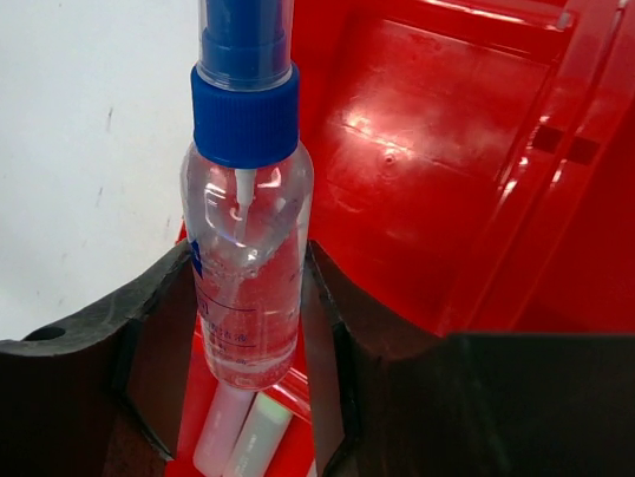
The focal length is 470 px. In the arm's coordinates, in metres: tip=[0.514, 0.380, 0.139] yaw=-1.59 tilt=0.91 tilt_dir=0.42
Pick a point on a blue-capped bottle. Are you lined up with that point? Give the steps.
Blue-capped bottle: at (248, 167)
Spot straight below the gripper: (249, 249)
Offset right in the image ≈ 0.020 m
Offset up in the image ≈ 0.027 m
Image right, in the arm's axes = (cos(yaw), sin(yaw)) = (cos(-1.59), sin(-1.59)) = (-0.019, -1.000)
Image up, in the arm's axes = (-sin(yaw), cos(yaw)) = (1.000, -0.019)
Move = offset right × image right + offset up × image up = 0.020 × (-0.019, -1.000) + 0.027 × (1.000, -0.019) = (0.027, -0.021) m
New position = tip + move = (0.514, 0.380) + (0.027, -0.021) = (0.541, 0.359) m
Length of the move = √(0.027² + (-0.021)²) = 0.034 m
Lined up (within 0.02 m)? 0.034 ≥ 0.02, so no
